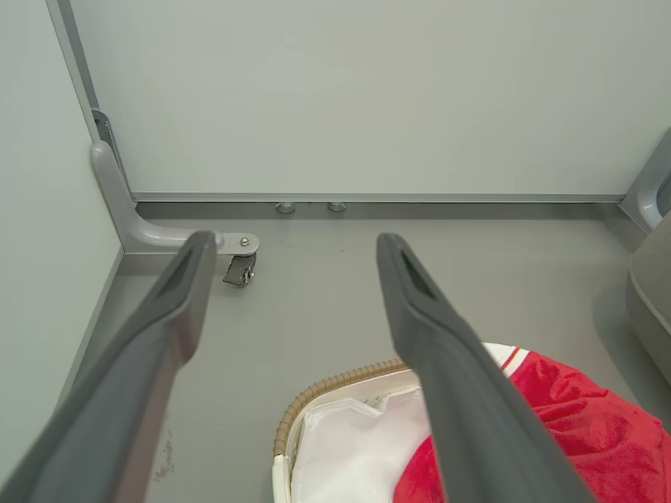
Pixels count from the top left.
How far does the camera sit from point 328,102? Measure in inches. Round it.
24 in
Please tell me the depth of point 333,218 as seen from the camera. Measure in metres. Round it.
0.81 m
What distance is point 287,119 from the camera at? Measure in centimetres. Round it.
62 cm
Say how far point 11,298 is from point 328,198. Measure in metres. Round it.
0.52 m
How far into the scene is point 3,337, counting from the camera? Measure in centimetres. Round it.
33 cm
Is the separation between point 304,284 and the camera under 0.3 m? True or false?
false
